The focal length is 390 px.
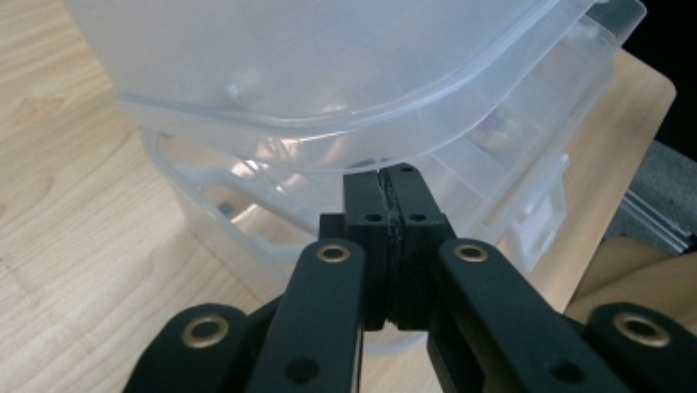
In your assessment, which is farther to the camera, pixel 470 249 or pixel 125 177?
pixel 125 177

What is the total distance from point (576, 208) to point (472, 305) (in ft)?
1.19

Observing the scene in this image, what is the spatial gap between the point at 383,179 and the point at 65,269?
248 millimetres

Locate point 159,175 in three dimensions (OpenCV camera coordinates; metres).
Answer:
(-0.147, -0.016, 0.306)

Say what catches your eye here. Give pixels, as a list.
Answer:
- clear plastic lidded storage box [343, 82]

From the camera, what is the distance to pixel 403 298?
0.09 meters

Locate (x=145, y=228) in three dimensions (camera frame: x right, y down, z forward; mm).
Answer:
(-148, 23, 284)

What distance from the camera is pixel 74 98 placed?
0.33 metres

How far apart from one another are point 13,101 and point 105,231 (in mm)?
144

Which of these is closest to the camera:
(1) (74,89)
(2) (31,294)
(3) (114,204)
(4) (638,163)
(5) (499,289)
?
(5) (499,289)

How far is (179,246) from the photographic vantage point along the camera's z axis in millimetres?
283

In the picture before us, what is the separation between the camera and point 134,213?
0.29 meters

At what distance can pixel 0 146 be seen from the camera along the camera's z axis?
0.29 meters

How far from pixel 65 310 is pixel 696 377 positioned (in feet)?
1.00

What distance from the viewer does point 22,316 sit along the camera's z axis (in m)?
0.24

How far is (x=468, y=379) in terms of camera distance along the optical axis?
70 mm

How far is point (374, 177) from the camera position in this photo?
12.6cm

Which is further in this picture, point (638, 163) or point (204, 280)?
point (638, 163)
